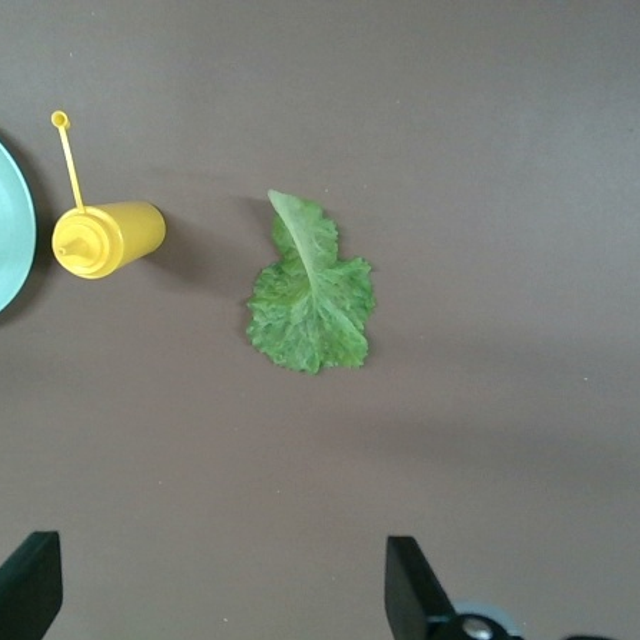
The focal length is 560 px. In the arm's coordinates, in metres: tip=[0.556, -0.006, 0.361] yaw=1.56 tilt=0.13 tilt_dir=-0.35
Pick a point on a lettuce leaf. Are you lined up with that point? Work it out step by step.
Lettuce leaf: at (311, 304)
Where the gripper would land: (266, 319)
Offset right in the picture ≈ 0.040 m
Offset up in the picture ≈ 0.014 m
Picture right, in the arm's axes = (cos(yaw), sin(yaw)) = (cos(1.56), sin(1.56)) = (0.011, 1.000)
Picture up, in the arm's axes = (-sin(yaw), cos(yaw)) = (-1.000, 0.011)
Move = offset right × picture right + offset up × picture up = 0.040 × (0.011, 1.000) + 0.014 × (-1.000, 0.011) = (-0.014, 0.040) m
New position = tip + move = (0.556, -0.006) + (-0.014, 0.040) = (0.542, 0.034) m
Length of the move = √((-0.014)² + 0.040²) = 0.042 m
Lined up (within 0.02 m)? 0.042 ≥ 0.02, so no
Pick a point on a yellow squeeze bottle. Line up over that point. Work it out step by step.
Yellow squeeze bottle: at (98, 239)
Where the gripper would land: (266, 319)
Offset right in the picture ≈ -0.103 m
Offset up in the picture ≈ 0.079 m
Picture right, in the arm's axes = (cos(yaw), sin(yaw)) = (cos(1.56), sin(1.56)) = (0.011, 1.000)
Picture up, in the arm's axes = (-sin(yaw), cos(yaw)) = (-1.000, 0.011)
Move = offset right × picture right + offset up × picture up = -0.103 × (0.011, 1.000) + 0.079 × (-1.000, 0.011) = (-0.080, -0.102) m
New position = tip + move = (0.556, -0.006) + (-0.080, -0.102) = (0.476, -0.108) m
Length of the move = √((-0.080)² + (-0.102)²) = 0.130 m
Lined up already (within 0.02 m)? 0.130 ≥ 0.02, so no
